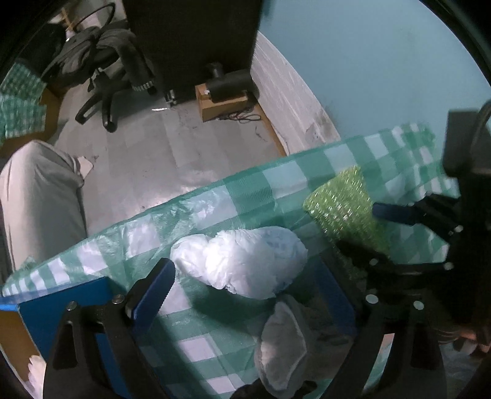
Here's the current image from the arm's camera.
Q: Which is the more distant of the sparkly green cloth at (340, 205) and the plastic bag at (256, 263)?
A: the sparkly green cloth
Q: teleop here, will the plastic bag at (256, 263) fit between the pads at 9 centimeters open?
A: yes
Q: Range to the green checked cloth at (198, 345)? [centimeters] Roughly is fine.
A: around 14 centimeters
